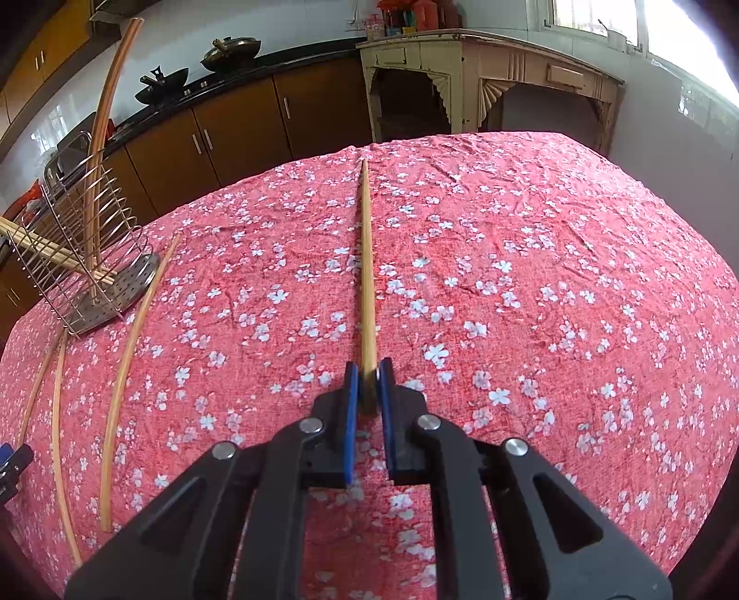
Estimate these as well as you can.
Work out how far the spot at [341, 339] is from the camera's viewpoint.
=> 14.2 centimeters
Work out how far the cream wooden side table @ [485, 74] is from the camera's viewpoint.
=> 44.6 centimeters
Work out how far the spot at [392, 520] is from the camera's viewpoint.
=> 8.5 centimeters
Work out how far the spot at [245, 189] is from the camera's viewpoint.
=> 27.3 centimeters
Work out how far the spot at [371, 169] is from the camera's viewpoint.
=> 26.8 centimeters
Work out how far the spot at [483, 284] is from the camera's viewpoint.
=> 15.6 centimeters
